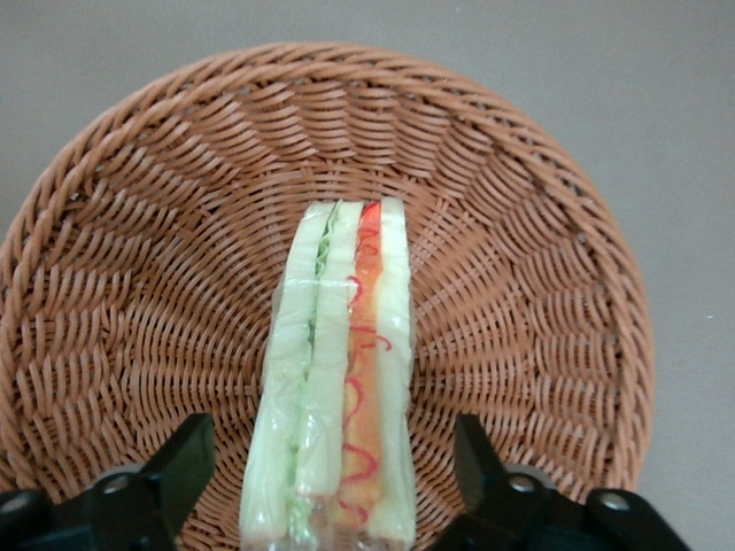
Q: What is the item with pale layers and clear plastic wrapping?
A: It appears to be a wrapped sandwich with layered fillings.
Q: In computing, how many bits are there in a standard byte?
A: Eight bits
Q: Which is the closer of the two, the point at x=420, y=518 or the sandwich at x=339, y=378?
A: That's the sandwich at x=339, y=378.
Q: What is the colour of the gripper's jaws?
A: Black
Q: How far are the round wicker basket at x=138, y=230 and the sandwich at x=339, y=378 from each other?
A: Estimated: 144 mm.
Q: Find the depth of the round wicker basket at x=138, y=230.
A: Depth: 220 mm.
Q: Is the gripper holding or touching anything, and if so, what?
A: The gripper does not appear to be holding anything, as its jaws are open.
